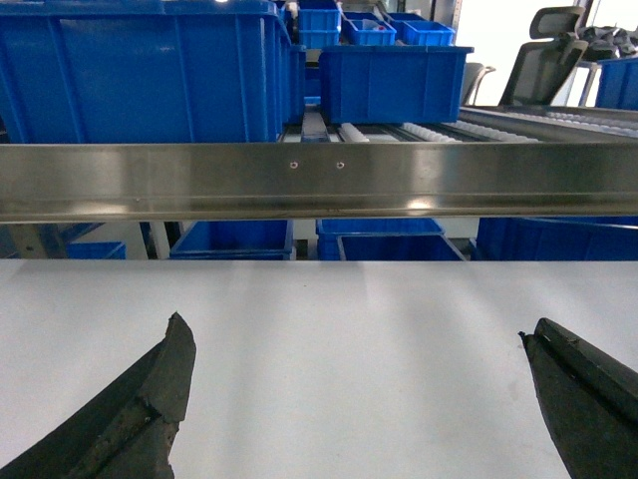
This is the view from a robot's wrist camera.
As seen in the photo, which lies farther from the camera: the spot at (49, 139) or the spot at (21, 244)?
spot at (21, 244)
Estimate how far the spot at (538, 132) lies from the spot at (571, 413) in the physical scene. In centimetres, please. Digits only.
89.0
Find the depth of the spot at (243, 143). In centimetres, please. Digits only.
48.3
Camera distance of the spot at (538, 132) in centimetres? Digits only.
83.7
